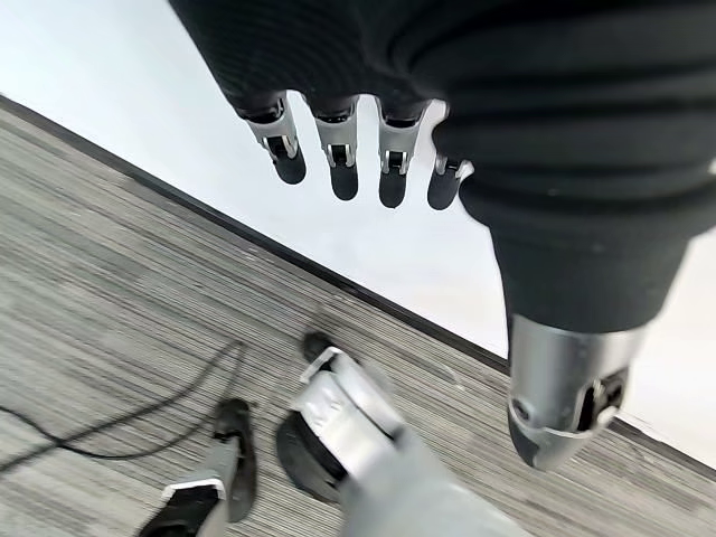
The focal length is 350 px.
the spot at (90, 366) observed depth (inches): 23.1
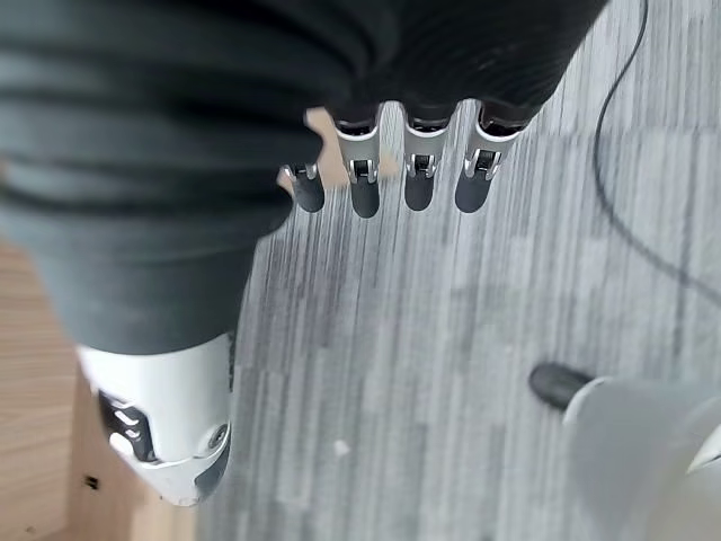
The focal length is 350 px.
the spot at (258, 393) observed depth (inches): 29.7
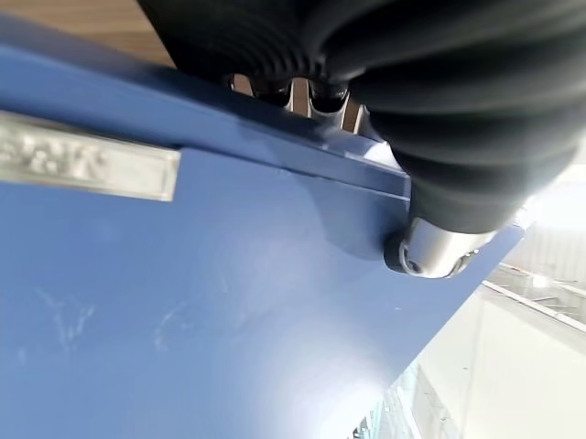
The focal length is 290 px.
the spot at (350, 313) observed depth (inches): 4.9
